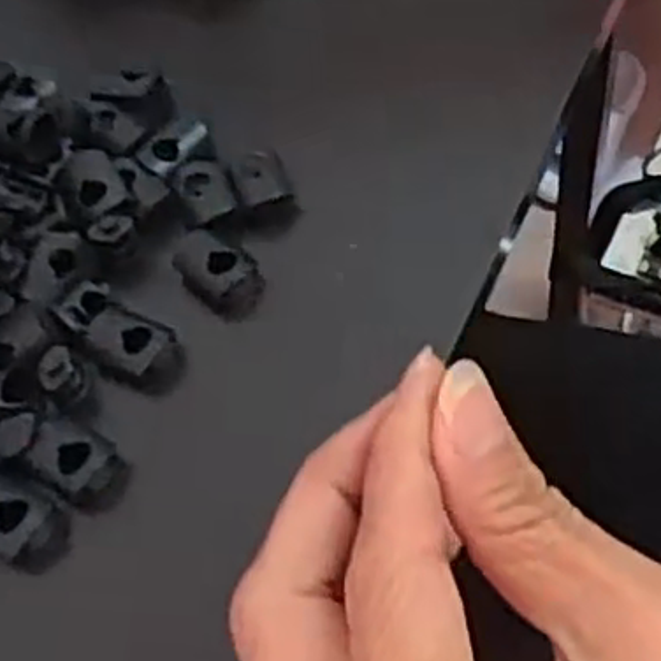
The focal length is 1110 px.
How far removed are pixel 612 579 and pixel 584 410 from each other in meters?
0.308

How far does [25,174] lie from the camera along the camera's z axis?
30.5 cm

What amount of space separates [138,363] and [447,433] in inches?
4.06

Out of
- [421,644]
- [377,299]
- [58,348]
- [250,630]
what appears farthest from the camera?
[377,299]

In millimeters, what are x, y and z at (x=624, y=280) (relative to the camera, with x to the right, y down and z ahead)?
(207, -34, 765)

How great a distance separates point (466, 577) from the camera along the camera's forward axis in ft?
0.693

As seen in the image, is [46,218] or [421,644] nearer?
[421,644]

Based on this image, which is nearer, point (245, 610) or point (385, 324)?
point (245, 610)

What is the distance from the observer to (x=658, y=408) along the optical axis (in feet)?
1.638

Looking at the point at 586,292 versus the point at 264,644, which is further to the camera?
the point at 586,292

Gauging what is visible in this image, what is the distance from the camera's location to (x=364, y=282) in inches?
26.21

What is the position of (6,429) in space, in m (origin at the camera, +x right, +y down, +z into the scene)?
(-0.074, 0.022, 0.274)

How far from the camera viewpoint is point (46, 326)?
28.6 centimetres

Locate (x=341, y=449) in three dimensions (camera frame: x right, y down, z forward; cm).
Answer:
(0.3, 2.3, 22.4)

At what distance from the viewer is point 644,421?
1.614ft

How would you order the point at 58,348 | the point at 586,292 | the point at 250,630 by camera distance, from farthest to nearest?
the point at 586,292
the point at 58,348
the point at 250,630

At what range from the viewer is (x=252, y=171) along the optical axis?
0.313m

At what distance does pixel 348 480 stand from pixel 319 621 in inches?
1.06

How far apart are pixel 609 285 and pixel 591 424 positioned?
0.966 ft

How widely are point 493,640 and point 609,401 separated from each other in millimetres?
312

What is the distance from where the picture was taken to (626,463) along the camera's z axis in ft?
1.558

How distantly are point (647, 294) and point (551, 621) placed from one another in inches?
23.39

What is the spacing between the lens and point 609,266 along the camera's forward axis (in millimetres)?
781
